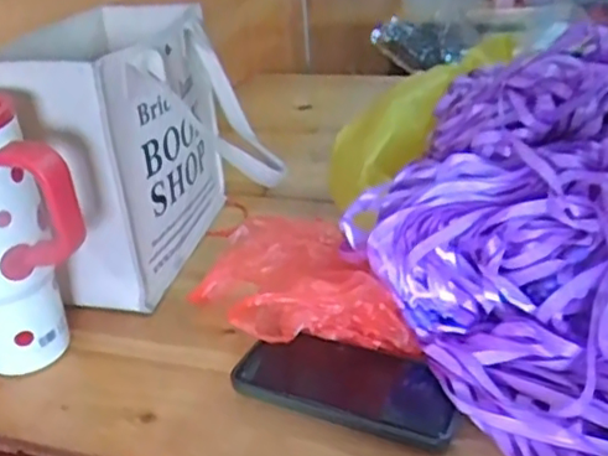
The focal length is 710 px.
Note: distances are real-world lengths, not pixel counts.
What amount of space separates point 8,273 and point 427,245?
12.46 inches

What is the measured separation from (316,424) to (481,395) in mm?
115

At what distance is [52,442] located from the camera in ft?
1.653

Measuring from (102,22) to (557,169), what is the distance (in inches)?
19.10

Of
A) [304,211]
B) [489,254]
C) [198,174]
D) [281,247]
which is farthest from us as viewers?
[304,211]

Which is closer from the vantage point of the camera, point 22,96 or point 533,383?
point 533,383

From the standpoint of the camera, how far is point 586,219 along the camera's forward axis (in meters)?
0.515

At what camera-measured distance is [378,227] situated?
0.557 m

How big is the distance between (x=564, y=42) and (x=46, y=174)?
449 mm

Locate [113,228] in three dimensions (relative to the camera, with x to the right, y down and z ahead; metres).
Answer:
(-0.162, 0.001, 0.593)

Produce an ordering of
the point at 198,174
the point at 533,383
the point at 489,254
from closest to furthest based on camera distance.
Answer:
1. the point at 533,383
2. the point at 489,254
3. the point at 198,174

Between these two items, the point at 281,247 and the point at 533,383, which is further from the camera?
the point at 281,247

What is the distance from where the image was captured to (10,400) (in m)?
0.547

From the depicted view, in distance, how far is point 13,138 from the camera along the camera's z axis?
501 mm

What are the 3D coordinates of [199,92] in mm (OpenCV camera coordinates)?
(-102, -132, 684)

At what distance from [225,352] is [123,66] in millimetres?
245

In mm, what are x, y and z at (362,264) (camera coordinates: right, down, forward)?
(46, 29, 560)

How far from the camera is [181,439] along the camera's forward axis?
498 millimetres

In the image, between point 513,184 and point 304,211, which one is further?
point 304,211

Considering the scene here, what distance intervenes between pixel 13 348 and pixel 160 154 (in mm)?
207

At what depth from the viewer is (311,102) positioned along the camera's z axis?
3.734 feet

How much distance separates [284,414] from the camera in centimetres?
51.0

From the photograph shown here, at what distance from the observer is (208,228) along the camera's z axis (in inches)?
29.76
